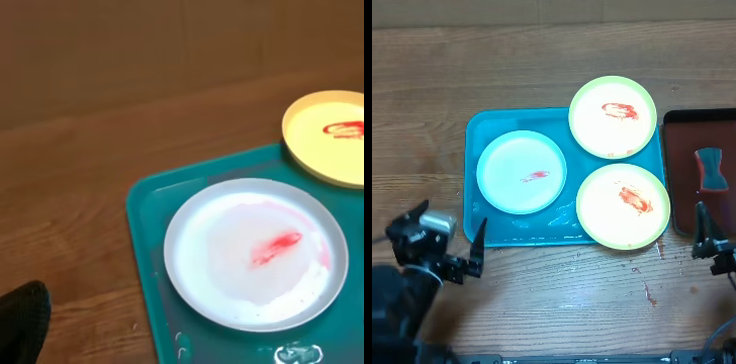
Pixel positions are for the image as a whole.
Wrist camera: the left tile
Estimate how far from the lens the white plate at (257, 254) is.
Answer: 35cm
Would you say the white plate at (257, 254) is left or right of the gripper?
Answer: Right
